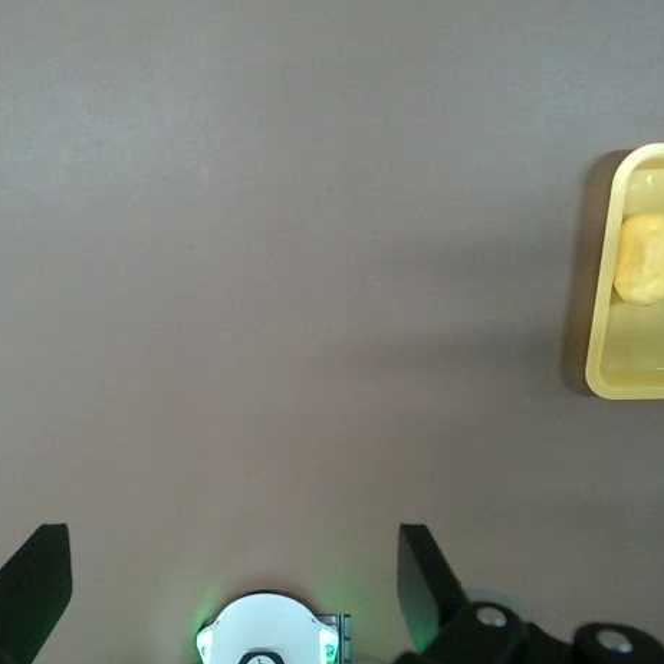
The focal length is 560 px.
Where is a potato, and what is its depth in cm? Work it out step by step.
Location: (650, 265)
Opposite edges: (644, 304), (658, 213)
Apparent size = √((658 − 644)² + (304 − 213)²) = 92 px
True size ≈ 8.8 cm
Depth = focal length × true size ÷ apparent size = 560 × 8.8 ÷ 92 = 53.6 cm
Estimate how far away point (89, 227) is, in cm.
58.1
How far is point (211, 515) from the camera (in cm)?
67.3
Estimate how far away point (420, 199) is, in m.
0.565
